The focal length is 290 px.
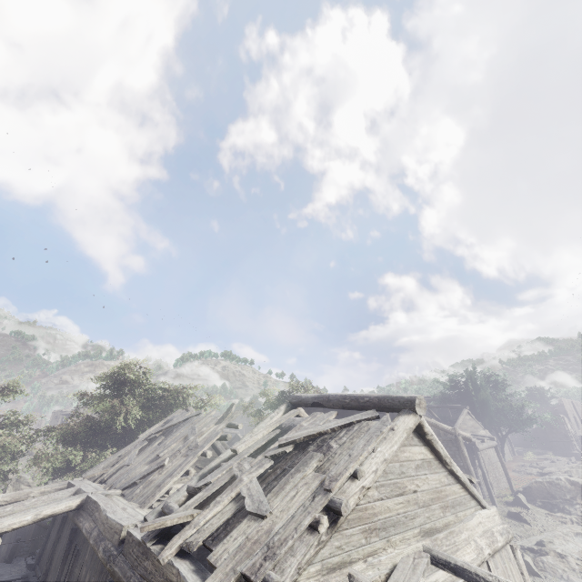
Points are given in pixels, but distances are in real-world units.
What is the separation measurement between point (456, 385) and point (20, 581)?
46.2m

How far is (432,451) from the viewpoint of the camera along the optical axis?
721 centimetres

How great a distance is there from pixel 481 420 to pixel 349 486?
145 ft

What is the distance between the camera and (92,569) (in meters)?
7.23

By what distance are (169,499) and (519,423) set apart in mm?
46438

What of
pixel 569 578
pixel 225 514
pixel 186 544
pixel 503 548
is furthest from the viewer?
pixel 569 578

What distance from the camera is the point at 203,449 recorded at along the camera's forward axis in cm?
1036

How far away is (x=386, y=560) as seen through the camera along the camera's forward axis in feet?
16.9

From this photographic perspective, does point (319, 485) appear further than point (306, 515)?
Yes

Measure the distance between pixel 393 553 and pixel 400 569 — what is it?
1.52 feet

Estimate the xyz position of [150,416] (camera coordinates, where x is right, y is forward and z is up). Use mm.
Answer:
(-10041, 20797, -9001)

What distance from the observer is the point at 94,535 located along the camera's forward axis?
25.3 ft

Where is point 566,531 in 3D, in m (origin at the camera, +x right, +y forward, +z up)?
(20.31, 21.48, -17.76)

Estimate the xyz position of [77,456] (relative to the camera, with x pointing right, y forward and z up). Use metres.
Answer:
(-12.24, 16.70, -9.47)

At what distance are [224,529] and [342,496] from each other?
2.09 meters

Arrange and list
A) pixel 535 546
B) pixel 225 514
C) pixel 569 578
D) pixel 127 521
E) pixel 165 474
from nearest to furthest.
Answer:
1. pixel 225 514
2. pixel 127 521
3. pixel 165 474
4. pixel 569 578
5. pixel 535 546

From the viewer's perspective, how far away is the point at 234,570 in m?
4.03

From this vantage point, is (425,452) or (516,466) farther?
(516,466)

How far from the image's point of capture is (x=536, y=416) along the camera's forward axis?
124 ft

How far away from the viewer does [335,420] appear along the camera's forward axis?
764 centimetres

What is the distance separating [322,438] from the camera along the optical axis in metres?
6.90

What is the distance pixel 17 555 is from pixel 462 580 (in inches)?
1170

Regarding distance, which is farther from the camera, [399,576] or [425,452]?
[425,452]
